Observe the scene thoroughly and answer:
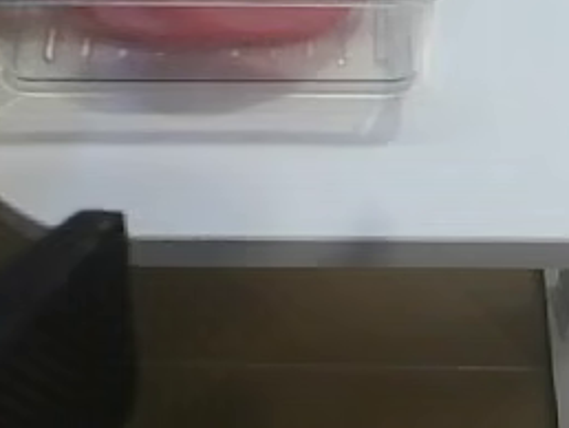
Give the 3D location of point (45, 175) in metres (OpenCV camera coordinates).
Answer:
(-0.066, -0.011, 0.308)

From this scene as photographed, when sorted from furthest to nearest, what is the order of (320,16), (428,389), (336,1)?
(428,389) → (320,16) → (336,1)

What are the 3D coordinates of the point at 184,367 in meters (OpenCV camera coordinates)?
(-0.096, 0.147, 1.102)

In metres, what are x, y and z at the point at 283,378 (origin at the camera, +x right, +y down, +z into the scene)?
(0.001, 0.158, 1.087)

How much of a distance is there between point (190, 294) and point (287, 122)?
839 mm

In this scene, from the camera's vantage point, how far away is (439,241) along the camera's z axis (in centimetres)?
29.1

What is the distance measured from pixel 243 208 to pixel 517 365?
2.707ft

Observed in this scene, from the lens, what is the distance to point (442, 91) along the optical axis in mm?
313

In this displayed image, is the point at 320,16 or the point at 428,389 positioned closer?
the point at 320,16

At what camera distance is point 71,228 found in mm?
115

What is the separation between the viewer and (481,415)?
1.055m

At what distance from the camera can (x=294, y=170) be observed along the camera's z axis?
303 millimetres

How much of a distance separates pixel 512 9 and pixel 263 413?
79.5 centimetres

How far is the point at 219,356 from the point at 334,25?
2.704ft

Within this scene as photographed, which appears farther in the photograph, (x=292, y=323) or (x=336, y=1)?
(x=292, y=323)

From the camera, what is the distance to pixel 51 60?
31.4cm

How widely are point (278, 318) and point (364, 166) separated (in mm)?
823

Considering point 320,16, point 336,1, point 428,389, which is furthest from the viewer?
point 428,389

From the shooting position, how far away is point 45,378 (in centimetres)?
10.0

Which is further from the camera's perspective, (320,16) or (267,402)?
(267,402)

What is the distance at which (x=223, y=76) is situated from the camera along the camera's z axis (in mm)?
315

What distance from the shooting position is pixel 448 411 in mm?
1059

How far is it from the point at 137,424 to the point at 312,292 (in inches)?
8.17
